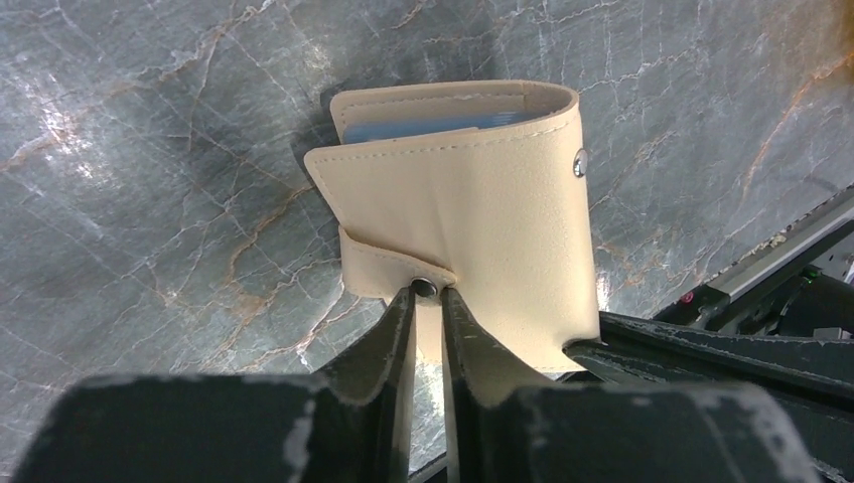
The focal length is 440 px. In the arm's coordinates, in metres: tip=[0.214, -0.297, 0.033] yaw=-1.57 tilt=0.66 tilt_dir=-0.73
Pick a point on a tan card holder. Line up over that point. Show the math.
Tan card holder: pixel (457, 203)
Where the gripper would land: (428, 297)
Gap right in the image ≈ 0.002 m
Gap up in the image ≈ 0.037 m
Image right, in the arm's axes = (cos(yaw), sin(yaw)) = (cos(-1.57), sin(-1.57)) = (0.001, -1.000)
Image up, in the arm's axes = (-sin(yaw), cos(yaw)) = (1.000, 0.001)
Move = gap right × image right + gap up × image up = 0.002 × (0.001, -1.000) + 0.037 × (1.000, 0.001) = (0.037, -0.002) m
Target = tip + move = (0.214, -0.297) + (0.037, -0.002) = (0.251, -0.299) m
Distance to move = √(0.037² + (-0.002)²) = 0.037 m
Lined up to begin with (within 0.02 m)? 0.037 ≥ 0.02, so no
